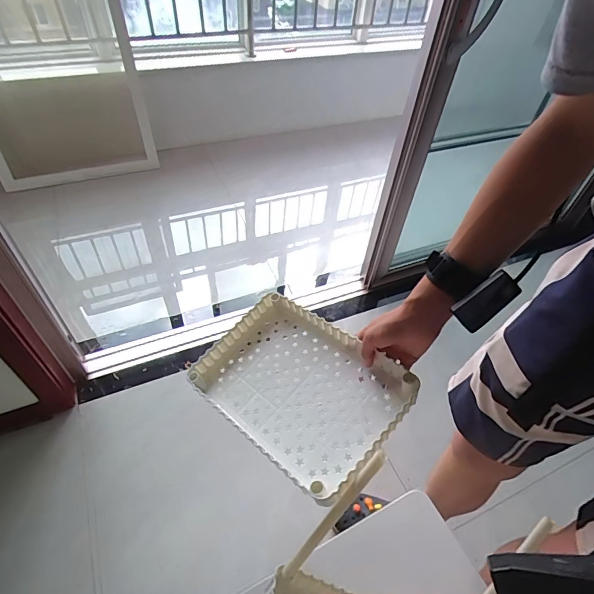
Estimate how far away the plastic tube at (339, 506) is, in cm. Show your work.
Edges: (383, 453), (282, 576)
Physical size ≈ 18.5 cm
Apparent size = √((383 − 282)² + (576 − 453)²) = 159 px
Focal length ≈ 390 px
Distance = focal length × physical size ÷ apparent size = 390 × 18.5 ÷ 159 = 45.4 cm
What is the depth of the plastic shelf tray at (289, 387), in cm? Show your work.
Edges: (236, 323), (379, 449)
Physical size ≈ 27.0 cm
Apparent size = √((379 − 236)² + (449 − 323)²) = 191 px
Distance = focal length × physical size ÷ apparent size = 390 × 27.0 ÷ 191 = 55.1 cm
